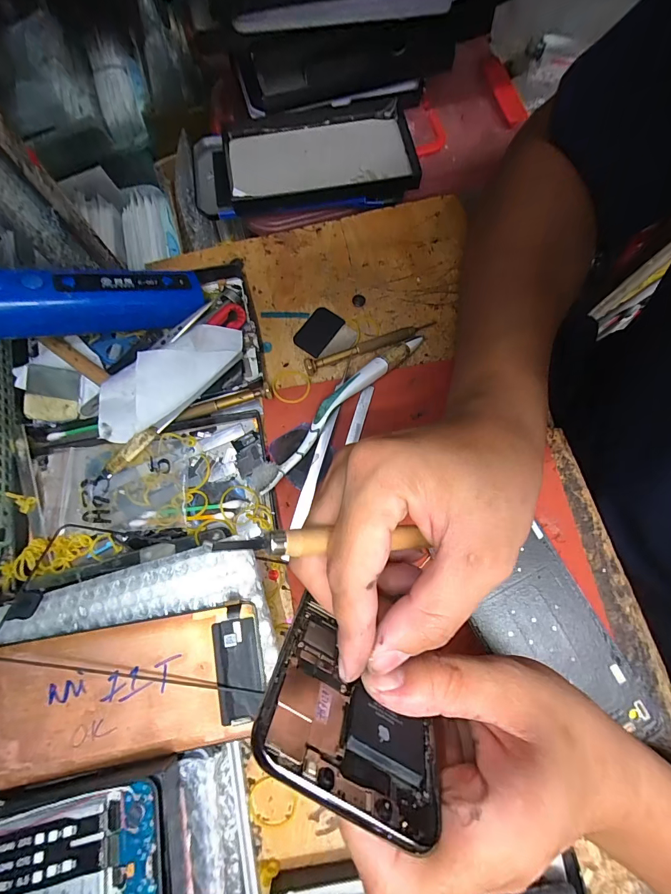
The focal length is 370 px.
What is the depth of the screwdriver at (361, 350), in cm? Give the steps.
Edge pixels: (304, 369), (435, 323)
True span parallel to the image plane ≈ 10.9 cm
Span in pixels = sqrt((435 - 304)^2 + (369 - 323)^2) = 139 px
Distance = focal length * true span / span in pixels = 370 * 10.9 / 139 = 29.0 cm
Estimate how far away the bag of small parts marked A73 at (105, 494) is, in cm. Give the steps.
Edge pixels: (40, 492), (187, 482)
True span parallel to the image plane ≈ 10.3 cm
Span in pixels = sqrt((187 - 40)^2 + (492 - 482)^2) = 147 px
Distance = focal length * true span / span in pixels = 370 * 10.3 / 147 = 25.9 cm
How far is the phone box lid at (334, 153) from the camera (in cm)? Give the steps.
Edge pixels: (226, 166), (414, 148)
True span parallel to the image plane ≈ 17.7 cm
Span in pixels = sqrt((414 - 226)^2 + (166 - 148)^2) = 189 px
Distance = focal length * true span / span in pixels = 370 * 17.7 / 189 = 34.7 cm
